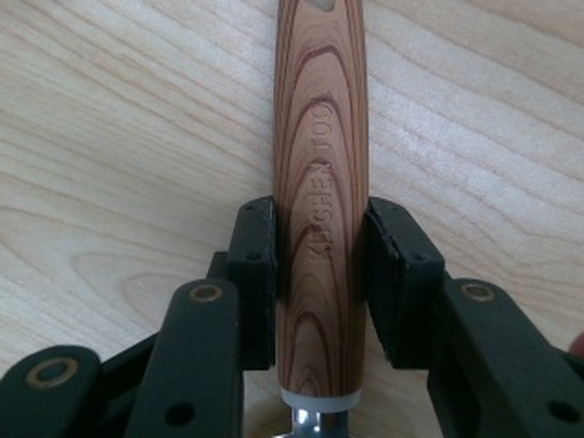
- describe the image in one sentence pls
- Two black gripper jaws are closed on a brown wood-grain utensil handle embossed with lettering, above a pale wood-grain surface.
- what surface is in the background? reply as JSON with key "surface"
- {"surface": "pale wood-grain surface"}
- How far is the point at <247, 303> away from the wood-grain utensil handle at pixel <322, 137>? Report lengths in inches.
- 1.5 inches.
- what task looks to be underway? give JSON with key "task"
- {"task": "gripping a kitchen utensil by its handle"}
